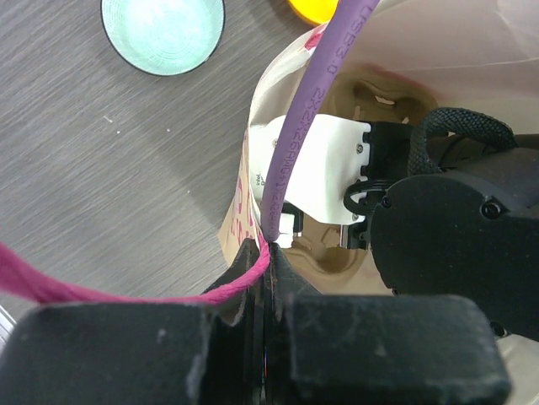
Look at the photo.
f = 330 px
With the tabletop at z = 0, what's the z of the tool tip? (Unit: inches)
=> approximately 9.8 inches
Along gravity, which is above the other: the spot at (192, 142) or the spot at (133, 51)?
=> the spot at (133, 51)
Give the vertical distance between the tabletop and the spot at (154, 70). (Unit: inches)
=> approximately 2.0 inches
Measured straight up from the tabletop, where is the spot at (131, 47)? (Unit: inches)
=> approximately 1.4 inches
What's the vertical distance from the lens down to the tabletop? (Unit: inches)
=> approximately 15.4 inches
